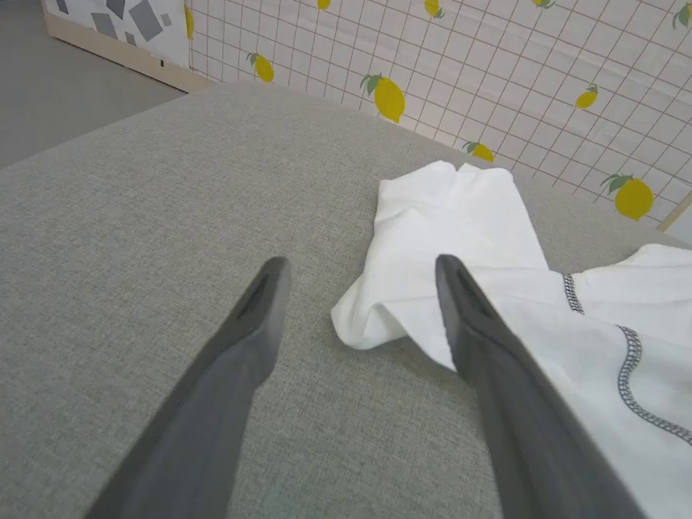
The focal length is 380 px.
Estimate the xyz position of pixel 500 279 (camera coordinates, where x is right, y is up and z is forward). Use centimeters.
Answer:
(9.7, -1.2, 24.3)

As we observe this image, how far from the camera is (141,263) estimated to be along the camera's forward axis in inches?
8.15

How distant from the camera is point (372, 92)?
2.962 feet

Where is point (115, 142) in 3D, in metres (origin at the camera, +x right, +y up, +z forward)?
(-0.180, 0.092, 0.293)

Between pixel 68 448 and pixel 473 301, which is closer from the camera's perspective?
pixel 473 301

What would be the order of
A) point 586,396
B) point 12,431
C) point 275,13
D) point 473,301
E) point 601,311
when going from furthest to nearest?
point 275,13, point 601,311, point 586,396, point 12,431, point 473,301

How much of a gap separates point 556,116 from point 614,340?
2.405 ft

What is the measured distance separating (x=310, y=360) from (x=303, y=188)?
0.479 feet

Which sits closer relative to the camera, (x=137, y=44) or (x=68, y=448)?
(x=68, y=448)

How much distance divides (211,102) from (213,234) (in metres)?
0.209

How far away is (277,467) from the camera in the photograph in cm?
15.2

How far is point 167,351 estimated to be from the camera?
0.570 feet

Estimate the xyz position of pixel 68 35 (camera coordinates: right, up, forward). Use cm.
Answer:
(-86.6, 69.9, 113.6)

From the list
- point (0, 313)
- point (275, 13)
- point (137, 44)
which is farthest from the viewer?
point (137, 44)

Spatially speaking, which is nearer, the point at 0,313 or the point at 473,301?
the point at 473,301

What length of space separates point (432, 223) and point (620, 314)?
136mm

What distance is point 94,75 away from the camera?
1.092 meters

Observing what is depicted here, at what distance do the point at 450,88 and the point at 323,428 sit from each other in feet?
2.767

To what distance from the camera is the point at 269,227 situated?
24.8cm

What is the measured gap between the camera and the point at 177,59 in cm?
104.6

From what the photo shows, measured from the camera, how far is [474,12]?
733mm

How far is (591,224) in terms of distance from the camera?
34.6 centimetres

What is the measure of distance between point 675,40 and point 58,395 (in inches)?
38.08
